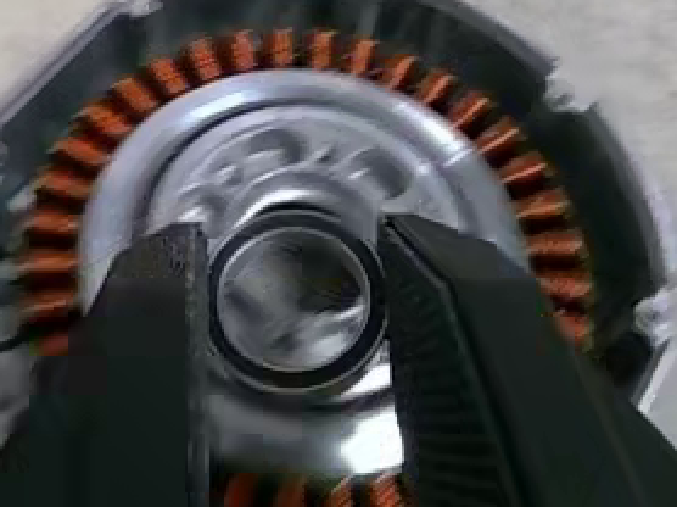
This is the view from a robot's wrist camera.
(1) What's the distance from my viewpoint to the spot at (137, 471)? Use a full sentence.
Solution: From the lens, the spot at (137, 471) is about 0.063 meters away.
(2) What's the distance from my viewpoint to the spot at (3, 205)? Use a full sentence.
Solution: From the lens, the spot at (3, 205) is about 0.112 meters away.
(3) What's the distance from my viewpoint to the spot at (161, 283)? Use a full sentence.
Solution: From the lens, the spot at (161, 283) is about 0.080 meters away.
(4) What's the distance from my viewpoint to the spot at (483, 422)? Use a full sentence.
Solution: From the lens, the spot at (483, 422) is about 0.069 meters away.
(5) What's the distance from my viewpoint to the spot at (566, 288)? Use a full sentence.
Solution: From the lens, the spot at (566, 288) is about 0.123 meters away.
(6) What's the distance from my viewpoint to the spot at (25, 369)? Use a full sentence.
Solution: From the lens, the spot at (25, 369) is about 0.110 meters away.
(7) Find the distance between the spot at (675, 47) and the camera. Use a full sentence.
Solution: In this image, the depth of the spot at (675, 47) is roughly 0.163 meters.
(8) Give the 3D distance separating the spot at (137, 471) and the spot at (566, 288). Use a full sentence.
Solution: The segment joining the spot at (137, 471) and the spot at (566, 288) has a length of 0.073 meters.
